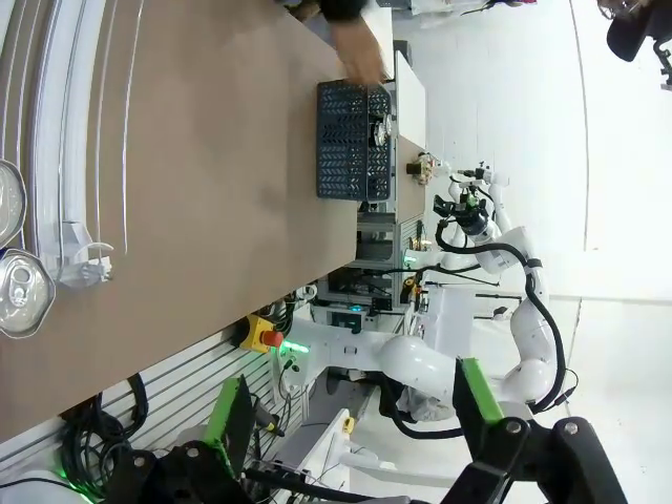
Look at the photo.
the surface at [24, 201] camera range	16.5 cm
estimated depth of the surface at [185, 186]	48.2 cm
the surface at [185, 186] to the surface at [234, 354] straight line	48.4 cm
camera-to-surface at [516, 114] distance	384.7 cm
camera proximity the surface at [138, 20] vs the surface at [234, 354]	The surface at [138, 20]
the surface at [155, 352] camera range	44.8 cm
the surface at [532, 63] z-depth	367.4 cm
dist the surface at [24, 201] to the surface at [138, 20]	30.8 cm
